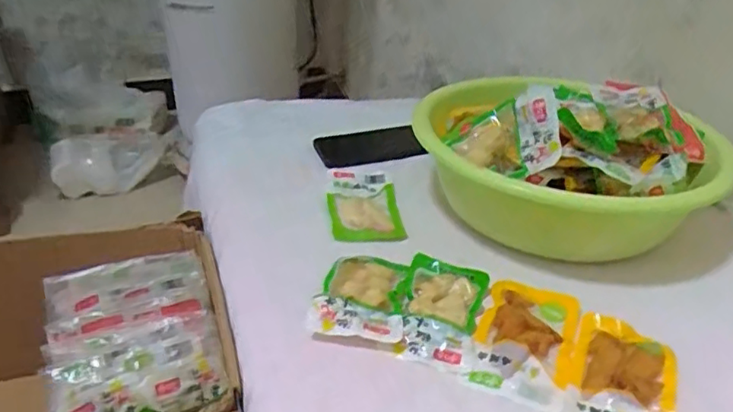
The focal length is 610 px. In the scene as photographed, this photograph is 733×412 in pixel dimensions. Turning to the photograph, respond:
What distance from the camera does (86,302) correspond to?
655 mm

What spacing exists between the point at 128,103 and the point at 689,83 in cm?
167.9

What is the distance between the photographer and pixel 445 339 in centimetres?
51.3

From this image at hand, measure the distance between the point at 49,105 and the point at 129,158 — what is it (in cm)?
75.1

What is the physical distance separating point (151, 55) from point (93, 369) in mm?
1701

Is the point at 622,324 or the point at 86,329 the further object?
the point at 86,329

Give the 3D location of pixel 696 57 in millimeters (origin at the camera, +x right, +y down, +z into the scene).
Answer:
(413, -186, 759)

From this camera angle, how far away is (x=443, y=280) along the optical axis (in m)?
0.569

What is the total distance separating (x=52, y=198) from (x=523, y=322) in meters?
1.655

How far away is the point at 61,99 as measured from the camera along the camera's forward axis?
2106 millimetres

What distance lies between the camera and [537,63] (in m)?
1.180

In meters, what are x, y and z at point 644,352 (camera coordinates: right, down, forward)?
(0.233, 0.122, 0.508)

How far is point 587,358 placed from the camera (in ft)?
1.638

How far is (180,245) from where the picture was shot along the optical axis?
69.4 centimetres

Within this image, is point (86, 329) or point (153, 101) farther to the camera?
point (153, 101)

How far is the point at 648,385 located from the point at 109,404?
1.531 ft

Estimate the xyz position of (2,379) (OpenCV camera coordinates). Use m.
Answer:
(-0.414, 0.198, 0.692)

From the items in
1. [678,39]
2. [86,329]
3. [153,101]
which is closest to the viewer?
[86,329]

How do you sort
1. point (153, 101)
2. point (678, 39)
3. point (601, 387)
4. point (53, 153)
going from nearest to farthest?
point (601, 387) → point (678, 39) → point (53, 153) → point (153, 101)

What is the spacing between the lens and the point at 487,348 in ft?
1.665

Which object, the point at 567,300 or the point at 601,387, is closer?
the point at 601,387

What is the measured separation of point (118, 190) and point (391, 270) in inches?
54.68

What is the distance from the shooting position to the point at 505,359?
1.629 ft
